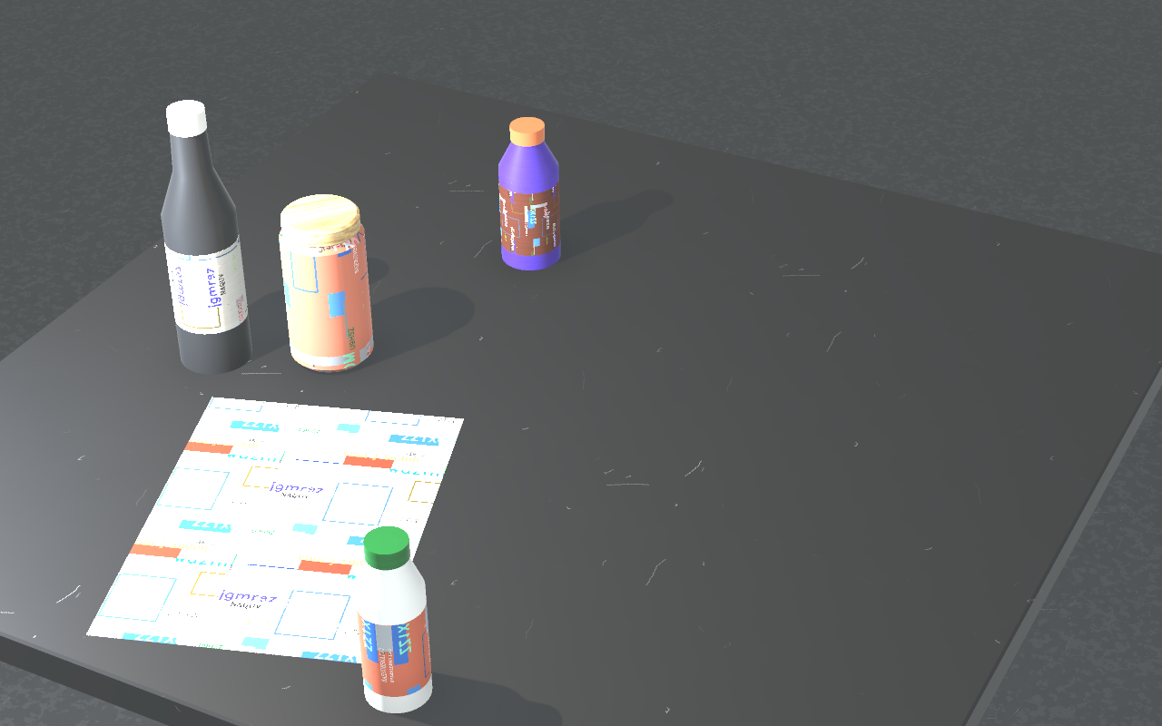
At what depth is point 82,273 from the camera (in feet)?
11.272

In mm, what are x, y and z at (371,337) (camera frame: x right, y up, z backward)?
(-174, 22, -1858)

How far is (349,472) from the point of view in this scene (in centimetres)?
173.4

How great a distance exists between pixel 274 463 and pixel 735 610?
0.395 m

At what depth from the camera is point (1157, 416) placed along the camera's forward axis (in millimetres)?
3082

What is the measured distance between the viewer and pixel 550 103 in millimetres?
3882

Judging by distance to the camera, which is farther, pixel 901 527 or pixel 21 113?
pixel 21 113

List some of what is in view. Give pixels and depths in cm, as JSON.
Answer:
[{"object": "jar", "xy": [326, 283], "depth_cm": 179.4}]

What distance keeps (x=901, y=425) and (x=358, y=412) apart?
0.436 metres

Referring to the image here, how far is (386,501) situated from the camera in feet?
5.587

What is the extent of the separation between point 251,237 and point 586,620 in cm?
61.7

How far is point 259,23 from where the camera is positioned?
13.668 ft

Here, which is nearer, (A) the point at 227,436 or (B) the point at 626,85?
(A) the point at 227,436

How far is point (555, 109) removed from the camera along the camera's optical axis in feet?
12.671

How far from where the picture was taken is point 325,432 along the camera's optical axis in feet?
5.836

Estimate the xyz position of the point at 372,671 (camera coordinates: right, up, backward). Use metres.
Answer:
(-0.139, -0.206, -1.493)

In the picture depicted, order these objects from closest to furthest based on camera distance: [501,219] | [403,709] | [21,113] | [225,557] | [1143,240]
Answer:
[403,709], [225,557], [501,219], [1143,240], [21,113]

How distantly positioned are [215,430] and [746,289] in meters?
0.481
